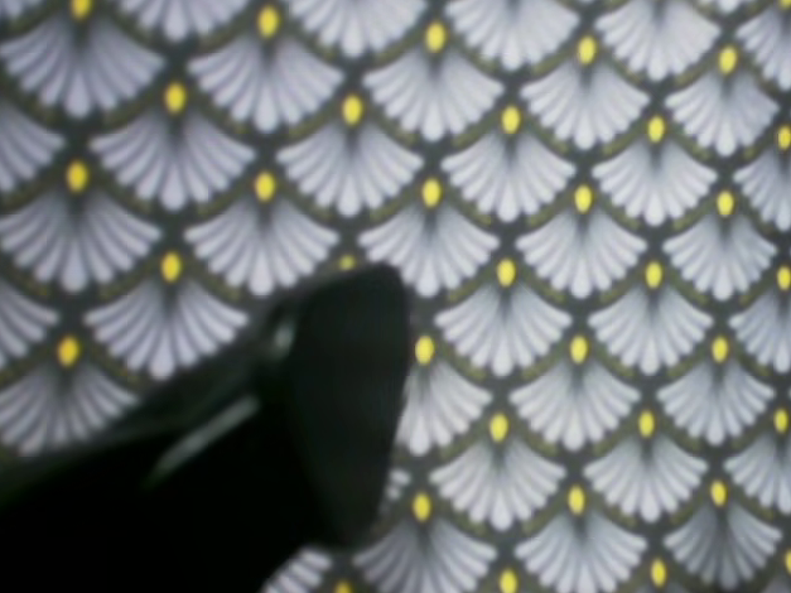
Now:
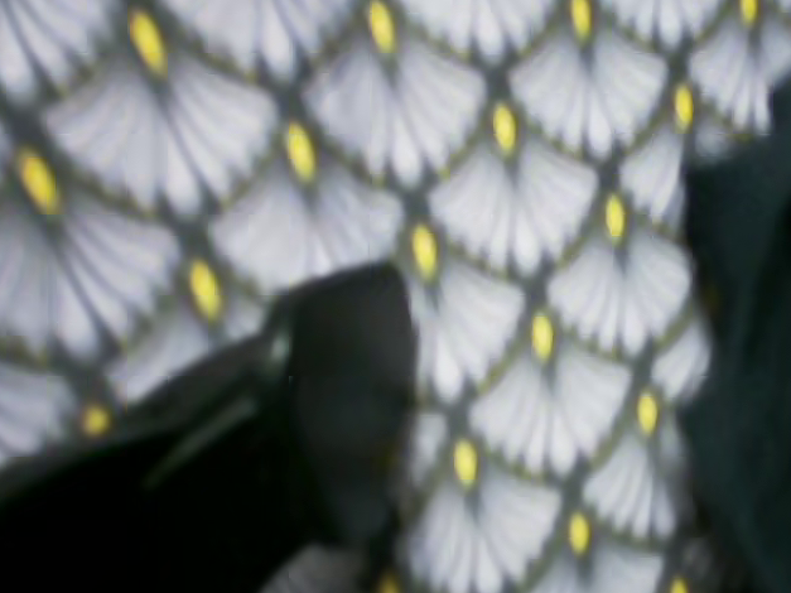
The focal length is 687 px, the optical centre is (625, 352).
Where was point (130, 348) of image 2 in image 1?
[611, 1]
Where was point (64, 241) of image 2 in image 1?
out of view
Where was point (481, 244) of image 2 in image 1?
out of view
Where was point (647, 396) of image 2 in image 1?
out of view
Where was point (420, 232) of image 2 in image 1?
out of view
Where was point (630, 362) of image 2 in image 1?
out of view
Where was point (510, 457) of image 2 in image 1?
out of view
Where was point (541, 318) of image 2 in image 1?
out of view
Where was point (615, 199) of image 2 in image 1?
out of view
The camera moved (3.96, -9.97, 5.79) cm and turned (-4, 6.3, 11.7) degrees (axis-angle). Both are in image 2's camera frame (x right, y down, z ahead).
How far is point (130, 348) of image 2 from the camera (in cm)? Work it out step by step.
In image 1: (611, 1)
Lens distortion: small
Corrected for the turn = (611, 1) rotated by (4, -6.3, -11.7) degrees = (453, -48)
Parallax in y = -48 − 348 = -396 px
Pixels from centre = -48 − 352 = -400 px
Depth = (focal length × move down − pixels from centre × move ahead) / parallax = (687 × (-9.97) − (-400) × 5.79) / (-396) = (-6849.39 − (-2316)) / (-396) = -4533.39 / (-396) = 11.4 cm
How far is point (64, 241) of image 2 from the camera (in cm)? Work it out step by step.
In image 1: out of view, so can't triangulate
Depth ≈ 11.1 cm
